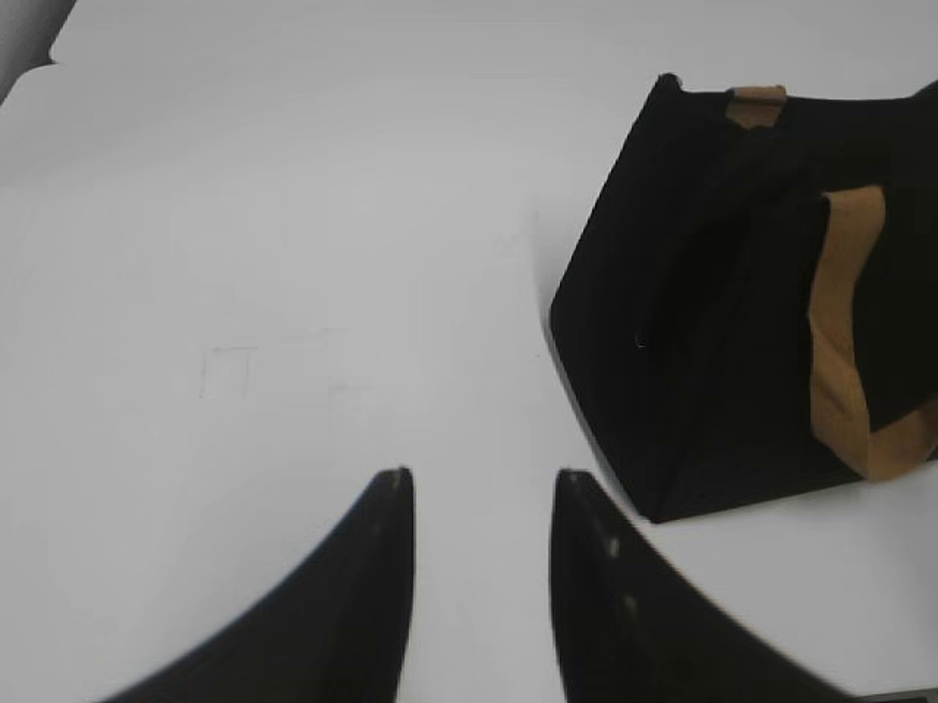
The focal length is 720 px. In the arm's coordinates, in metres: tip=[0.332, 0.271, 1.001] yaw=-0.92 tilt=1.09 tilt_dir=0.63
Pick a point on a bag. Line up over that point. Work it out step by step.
Bag: pixel (705, 321)
Where the gripper would land: below the image
Gap right in the image ≈ 0.102 m
Gap up in the image ≈ 0.155 m
Image right, in the arm's axes = (cos(yaw), sin(yaw)) = (cos(-0.92), sin(-0.92)) = (0.606, -0.796)
Image up, in the arm's axes = (-sin(yaw), cos(yaw)) = (0.796, 0.606)
Move = gap right × image right + gap up × image up = 0.102 × (0.606, -0.796) + 0.155 × (0.796, 0.606) = (0.185, 0.013) m
New position = tip + move = (0.332, 0.271) + (0.185, 0.013) = (0.517, 0.284) m
Length of the move = √(0.185² + 0.013²) = 0.185 m
Already lined up (within 0.02 m)? 0.185 ≥ 0.02, so no
